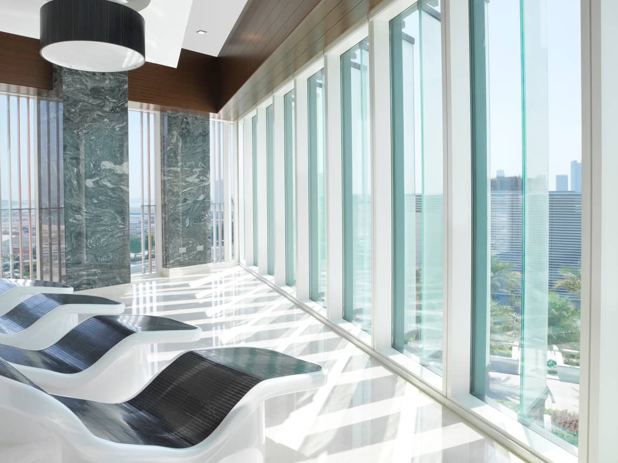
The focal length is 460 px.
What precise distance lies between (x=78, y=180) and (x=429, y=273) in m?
5.22

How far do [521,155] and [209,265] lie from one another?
7084 mm

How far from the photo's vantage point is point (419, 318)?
12.8 feet

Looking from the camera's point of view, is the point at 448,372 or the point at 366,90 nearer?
the point at 448,372

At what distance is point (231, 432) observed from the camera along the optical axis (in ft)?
6.15

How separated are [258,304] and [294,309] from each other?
566mm

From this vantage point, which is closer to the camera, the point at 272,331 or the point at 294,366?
the point at 294,366

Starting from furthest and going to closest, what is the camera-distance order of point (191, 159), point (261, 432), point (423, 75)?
point (191, 159)
point (423, 75)
point (261, 432)

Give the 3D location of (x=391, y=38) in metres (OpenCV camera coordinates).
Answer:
(0.73, -1.72, 4.18)

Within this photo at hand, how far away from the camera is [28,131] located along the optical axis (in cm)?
651

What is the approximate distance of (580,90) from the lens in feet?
8.31

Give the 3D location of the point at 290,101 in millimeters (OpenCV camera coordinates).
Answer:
(-282, -1972, 6984)

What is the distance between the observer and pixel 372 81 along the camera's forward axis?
4105mm

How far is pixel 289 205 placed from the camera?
6997 mm

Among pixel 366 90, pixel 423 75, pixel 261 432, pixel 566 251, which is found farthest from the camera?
pixel 366 90

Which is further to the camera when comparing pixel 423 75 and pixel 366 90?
pixel 366 90

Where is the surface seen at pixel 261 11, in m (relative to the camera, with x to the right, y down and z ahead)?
(-0.55, -2.57, 5.35)

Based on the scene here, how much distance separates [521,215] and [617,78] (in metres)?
0.94

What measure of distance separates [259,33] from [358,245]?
9.51 feet

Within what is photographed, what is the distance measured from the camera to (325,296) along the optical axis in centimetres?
543

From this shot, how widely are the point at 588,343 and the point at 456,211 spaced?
1.21 meters

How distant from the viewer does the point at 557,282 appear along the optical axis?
2676 millimetres

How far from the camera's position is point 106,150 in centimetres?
676
